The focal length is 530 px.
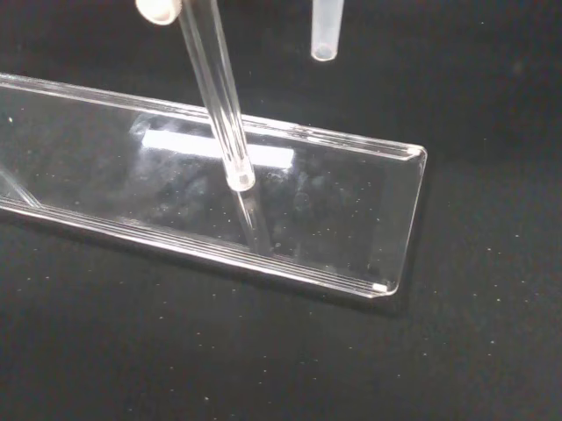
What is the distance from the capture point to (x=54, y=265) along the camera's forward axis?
29.3 cm

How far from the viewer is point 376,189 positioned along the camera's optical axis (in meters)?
0.299

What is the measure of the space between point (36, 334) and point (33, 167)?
0.108 m

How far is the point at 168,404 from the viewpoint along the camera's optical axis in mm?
249

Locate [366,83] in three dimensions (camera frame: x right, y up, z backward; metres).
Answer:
(0.053, 0.082, -0.344)

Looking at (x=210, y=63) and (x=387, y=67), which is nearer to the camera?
(x=210, y=63)

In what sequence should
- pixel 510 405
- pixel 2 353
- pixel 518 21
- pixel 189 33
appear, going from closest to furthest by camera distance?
pixel 189 33, pixel 510 405, pixel 2 353, pixel 518 21

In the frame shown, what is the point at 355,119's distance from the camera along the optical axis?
329 millimetres

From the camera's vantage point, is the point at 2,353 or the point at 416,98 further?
the point at 416,98

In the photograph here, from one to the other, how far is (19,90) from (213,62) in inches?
8.28

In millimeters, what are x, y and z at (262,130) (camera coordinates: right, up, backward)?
(-13, 50, -328)

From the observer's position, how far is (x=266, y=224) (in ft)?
0.963

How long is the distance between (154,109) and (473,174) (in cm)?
19.9

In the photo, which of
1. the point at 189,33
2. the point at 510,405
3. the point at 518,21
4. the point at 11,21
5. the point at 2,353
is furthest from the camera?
the point at 11,21

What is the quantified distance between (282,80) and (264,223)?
11.0 centimetres

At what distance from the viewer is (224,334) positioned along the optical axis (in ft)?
0.868

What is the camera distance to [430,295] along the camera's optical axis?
26.7cm

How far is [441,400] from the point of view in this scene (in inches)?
9.48

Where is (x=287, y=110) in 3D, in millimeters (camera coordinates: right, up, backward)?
(2, 63, -338)

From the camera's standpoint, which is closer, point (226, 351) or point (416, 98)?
point (226, 351)

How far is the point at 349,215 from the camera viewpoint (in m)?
0.292

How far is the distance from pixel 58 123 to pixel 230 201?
13.2 cm

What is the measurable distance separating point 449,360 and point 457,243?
62 mm
